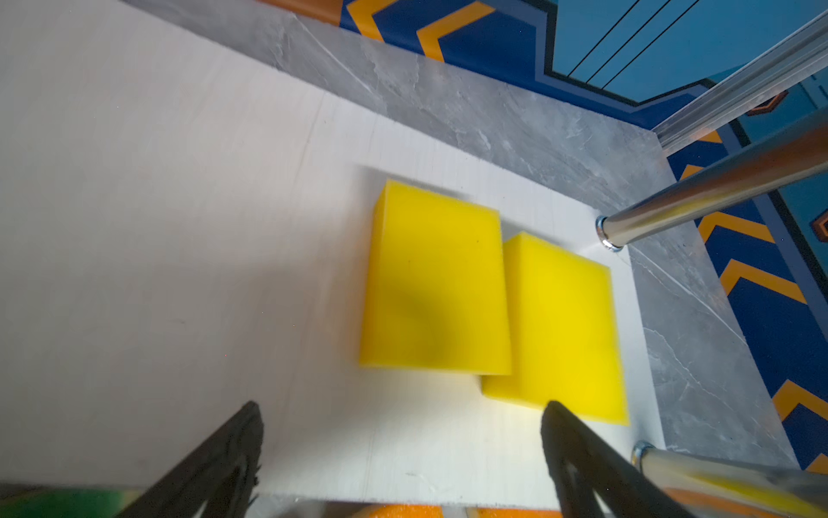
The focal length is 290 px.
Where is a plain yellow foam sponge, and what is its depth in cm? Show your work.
Position in the image: (435, 320)
Opposite edges: (435, 369), (446, 196)
Size in the image = √((446 - 435)² + (369 - 196)²) = 173 px
Actual size ≈ 8.3 cm
Distance = focal length × actual size / size in the image = 290 × 8.3 / 173 = 13.9 cm
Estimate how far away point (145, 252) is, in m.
0.123
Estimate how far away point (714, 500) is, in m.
0.147
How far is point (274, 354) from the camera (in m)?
0.128
